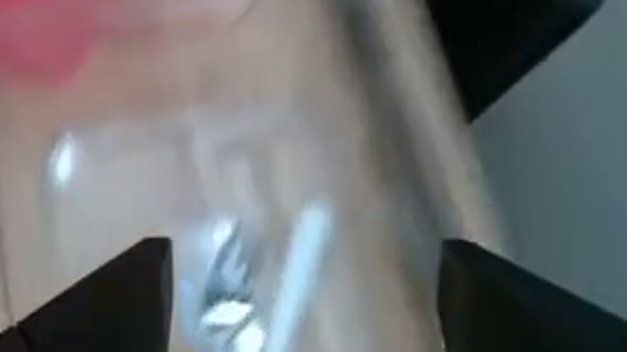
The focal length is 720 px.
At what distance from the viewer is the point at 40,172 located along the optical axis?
350 millimetres

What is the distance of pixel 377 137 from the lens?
38.4 cm

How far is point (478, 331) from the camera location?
0.309 feet

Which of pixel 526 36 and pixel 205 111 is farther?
pixel 526 36

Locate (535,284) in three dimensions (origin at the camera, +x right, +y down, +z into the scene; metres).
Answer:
(0.027, 0.013, 0.092)

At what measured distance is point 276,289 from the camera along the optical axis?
347mm

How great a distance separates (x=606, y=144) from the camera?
136.3 centimetres

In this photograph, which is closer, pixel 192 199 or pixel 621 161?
pixel 192 199

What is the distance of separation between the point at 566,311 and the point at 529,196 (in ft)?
4.160

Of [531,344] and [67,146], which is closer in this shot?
[531,344]

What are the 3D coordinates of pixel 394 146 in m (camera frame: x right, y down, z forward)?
(0.041, -0.016, 0.381)

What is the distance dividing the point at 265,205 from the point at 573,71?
116.9 centimetres

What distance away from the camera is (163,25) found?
0.383 meters

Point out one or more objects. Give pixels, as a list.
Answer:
- clear bin (97, 190)

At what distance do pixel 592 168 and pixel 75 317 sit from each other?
137.3cm

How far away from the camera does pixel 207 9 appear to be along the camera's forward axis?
1.280 ft

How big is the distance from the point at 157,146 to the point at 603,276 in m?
1.101

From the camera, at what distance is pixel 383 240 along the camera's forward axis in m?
0.372
